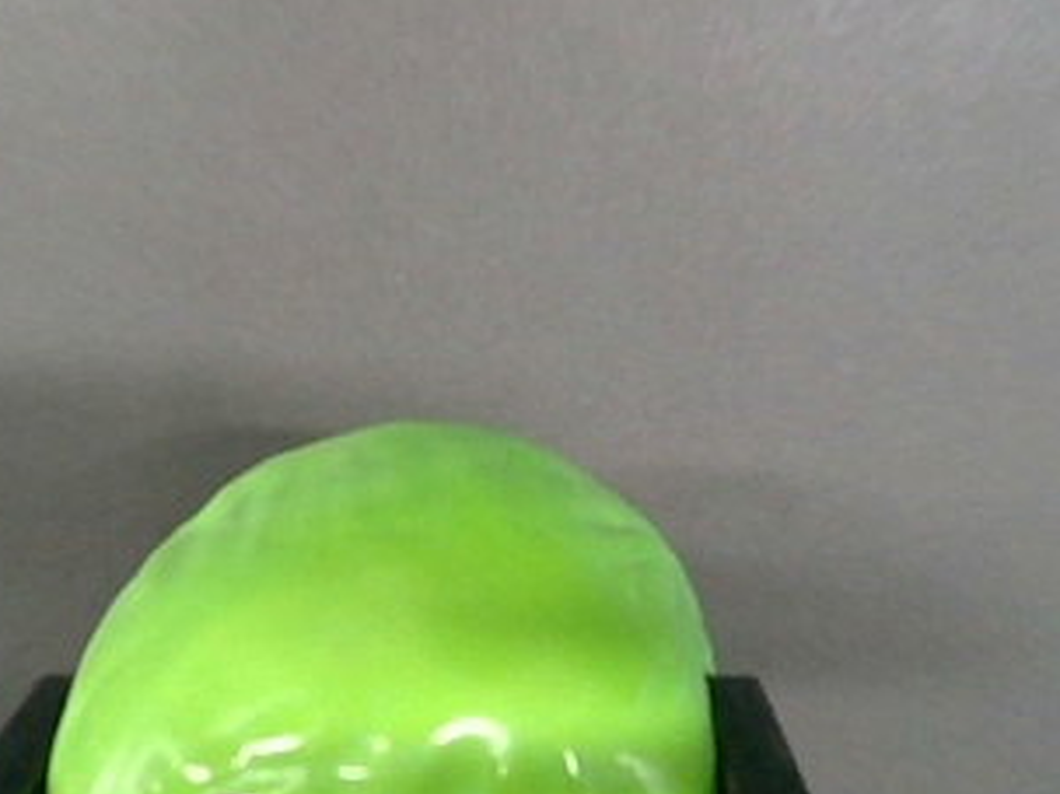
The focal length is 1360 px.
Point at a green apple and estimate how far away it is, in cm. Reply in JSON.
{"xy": [386, 767], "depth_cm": 11.7}
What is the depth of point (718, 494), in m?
0.219
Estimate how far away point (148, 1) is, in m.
0.214
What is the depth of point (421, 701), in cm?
12.0
